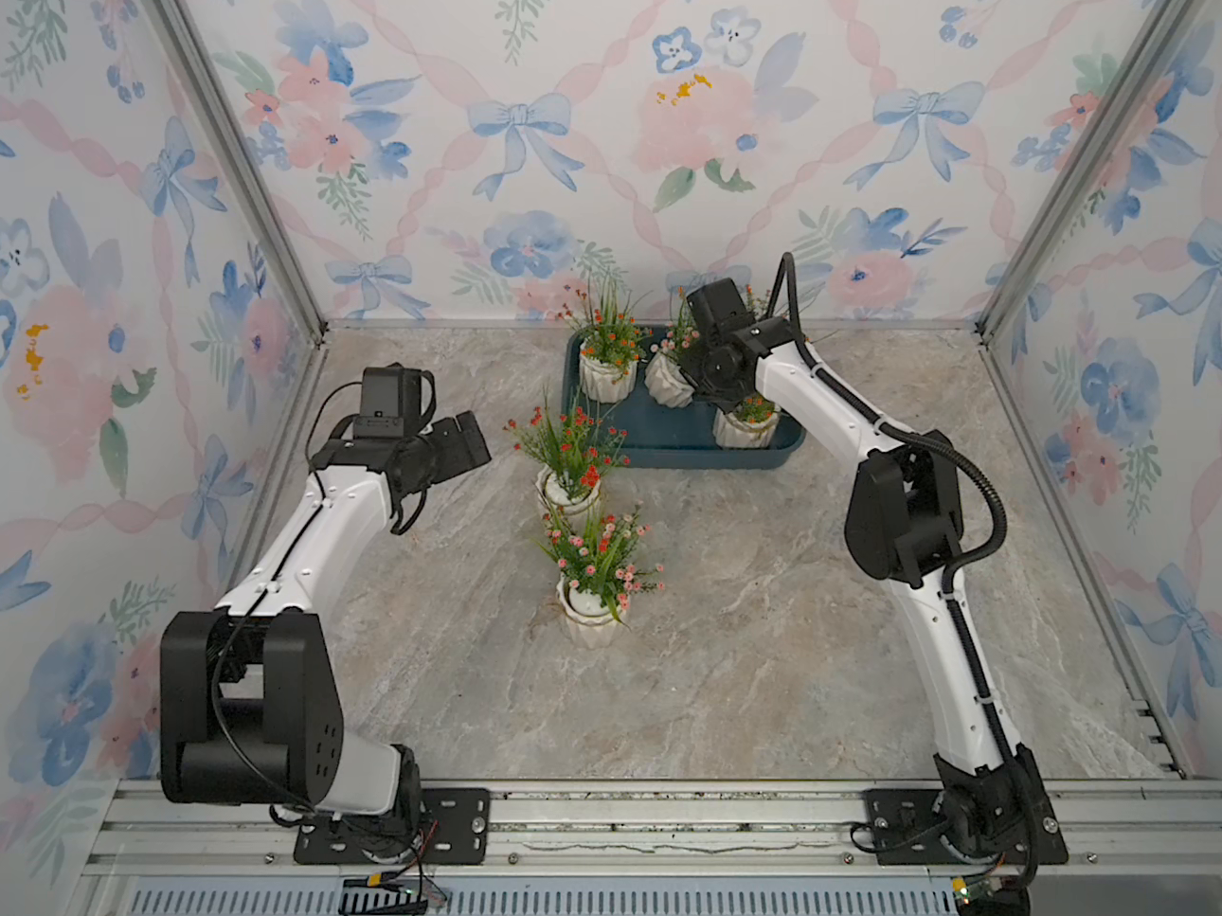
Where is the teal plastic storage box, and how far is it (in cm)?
(643, 382), 109.6 cm
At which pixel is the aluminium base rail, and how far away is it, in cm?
(1144, 829), 77.7 cm
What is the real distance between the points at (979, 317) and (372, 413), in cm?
107.3
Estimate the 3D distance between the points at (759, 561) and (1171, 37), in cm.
81.9
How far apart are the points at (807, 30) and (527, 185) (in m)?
0.435
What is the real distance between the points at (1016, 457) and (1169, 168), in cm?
42.9
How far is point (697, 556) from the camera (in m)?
0.969
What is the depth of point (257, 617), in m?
0.458
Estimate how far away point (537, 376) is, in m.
1.162
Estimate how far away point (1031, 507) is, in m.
1.017
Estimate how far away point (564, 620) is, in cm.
84.0
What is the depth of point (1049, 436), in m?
1.122
